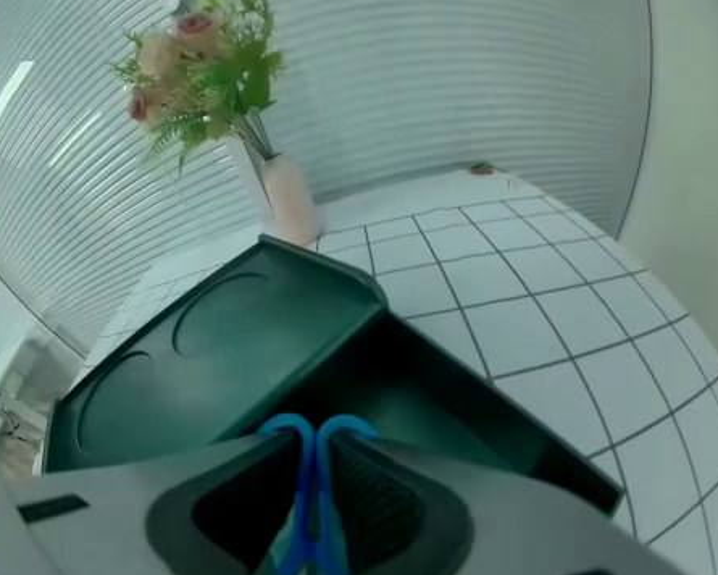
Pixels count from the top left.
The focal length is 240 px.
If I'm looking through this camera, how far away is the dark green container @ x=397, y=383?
about 0.157 metres
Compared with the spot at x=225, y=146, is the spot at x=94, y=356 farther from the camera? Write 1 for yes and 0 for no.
0
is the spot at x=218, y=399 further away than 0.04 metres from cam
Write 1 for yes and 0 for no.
1
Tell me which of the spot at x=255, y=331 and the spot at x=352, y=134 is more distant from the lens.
the spot at x=352, y=134
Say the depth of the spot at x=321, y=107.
about 0.387 metres
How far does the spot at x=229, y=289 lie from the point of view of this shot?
about 0.170 metres
